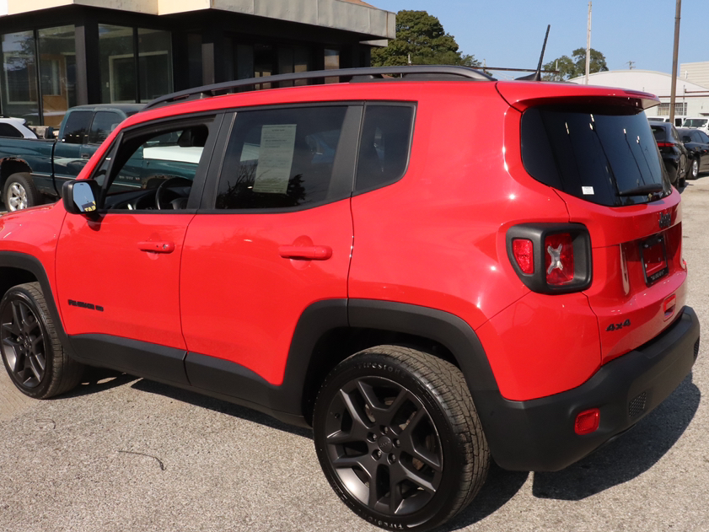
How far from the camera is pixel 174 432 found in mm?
4237

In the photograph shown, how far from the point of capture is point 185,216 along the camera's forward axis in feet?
12.5

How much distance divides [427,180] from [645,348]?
1150mm

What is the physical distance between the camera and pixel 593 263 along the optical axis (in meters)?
2.89

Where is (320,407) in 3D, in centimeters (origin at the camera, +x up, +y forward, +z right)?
(-61, 333, -15)

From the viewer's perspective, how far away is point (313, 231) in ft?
10.7

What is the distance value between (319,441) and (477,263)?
112cm

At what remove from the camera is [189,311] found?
3757 millimetres

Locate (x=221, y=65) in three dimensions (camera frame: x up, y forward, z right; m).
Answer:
(5.34, 20.50, -3.54)

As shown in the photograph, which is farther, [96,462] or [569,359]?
[96,462]

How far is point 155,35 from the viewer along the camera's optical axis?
2096 cm

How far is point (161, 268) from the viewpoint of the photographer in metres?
3.85

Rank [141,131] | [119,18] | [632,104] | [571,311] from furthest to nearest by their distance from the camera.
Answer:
[119,18], [141,131], [632,104], [571,311]

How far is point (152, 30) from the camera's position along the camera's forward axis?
821 inches

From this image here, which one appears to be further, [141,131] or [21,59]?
[21,59]

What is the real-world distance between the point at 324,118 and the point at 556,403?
1.56 m

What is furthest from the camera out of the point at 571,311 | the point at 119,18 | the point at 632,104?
the point at 119,18

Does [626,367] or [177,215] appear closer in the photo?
[626,367]

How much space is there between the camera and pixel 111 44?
784 inches

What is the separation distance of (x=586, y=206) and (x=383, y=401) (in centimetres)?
115

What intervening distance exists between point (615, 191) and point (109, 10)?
18447 mm

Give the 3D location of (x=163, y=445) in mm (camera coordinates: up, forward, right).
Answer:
(-950, 4073, -1013)

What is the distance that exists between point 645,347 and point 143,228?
2465 millimetres
